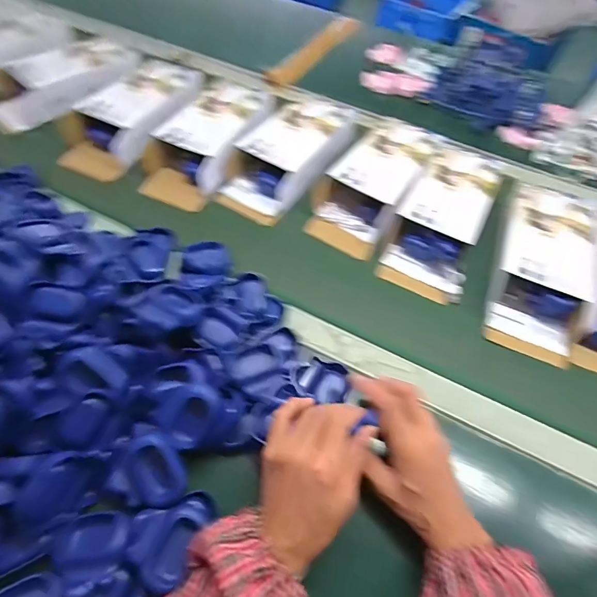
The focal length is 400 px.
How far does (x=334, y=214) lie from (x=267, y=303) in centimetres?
19.3

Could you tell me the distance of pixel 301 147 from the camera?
57.5 centimetres

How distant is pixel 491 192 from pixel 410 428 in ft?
1.218

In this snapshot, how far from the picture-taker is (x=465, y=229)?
515 millimetres

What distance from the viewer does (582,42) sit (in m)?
1.861

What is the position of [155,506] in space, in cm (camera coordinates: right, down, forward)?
(-12.1, 17.6, 33.7)

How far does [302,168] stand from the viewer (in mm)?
547

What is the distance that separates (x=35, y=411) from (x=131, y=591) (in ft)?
0.563

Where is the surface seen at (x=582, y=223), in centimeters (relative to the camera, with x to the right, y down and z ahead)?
(37.3, -9.8, 52.2)

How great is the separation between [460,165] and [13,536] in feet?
2.136

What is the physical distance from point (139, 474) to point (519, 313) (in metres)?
0.470

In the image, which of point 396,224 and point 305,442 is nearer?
point 305,442

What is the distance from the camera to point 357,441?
337 millimetres

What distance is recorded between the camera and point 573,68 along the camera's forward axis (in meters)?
1.920

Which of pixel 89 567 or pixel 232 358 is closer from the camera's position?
pixel 89 567

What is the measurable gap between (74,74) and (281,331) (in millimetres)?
564

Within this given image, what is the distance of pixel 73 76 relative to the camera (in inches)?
25.00

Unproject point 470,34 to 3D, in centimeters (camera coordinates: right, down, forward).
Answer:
(84.8, -130.1, 196.0)

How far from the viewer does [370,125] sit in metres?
0.617

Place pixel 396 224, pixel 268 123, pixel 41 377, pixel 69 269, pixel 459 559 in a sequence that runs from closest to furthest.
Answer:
pixel 459 559 < pixel 41 377 < pixel 69 269 < pixel 396 224 < pixel 268 123

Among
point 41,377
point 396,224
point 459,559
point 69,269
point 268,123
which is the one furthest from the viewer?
point 268,123

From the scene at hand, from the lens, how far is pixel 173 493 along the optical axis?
34.0 centimetres

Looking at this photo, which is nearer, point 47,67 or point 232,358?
point 232,358
